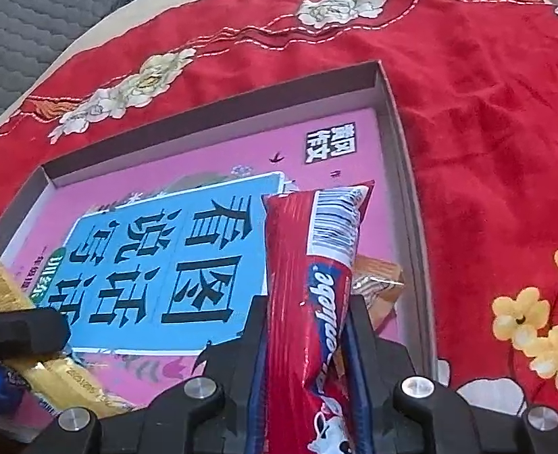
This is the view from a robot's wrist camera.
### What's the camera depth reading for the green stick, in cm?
The camera can't see the green stick from here.

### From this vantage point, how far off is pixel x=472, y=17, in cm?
The depth is 27.3cm.

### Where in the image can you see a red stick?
x=311, y=323

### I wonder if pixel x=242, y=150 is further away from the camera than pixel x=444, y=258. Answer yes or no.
Yes

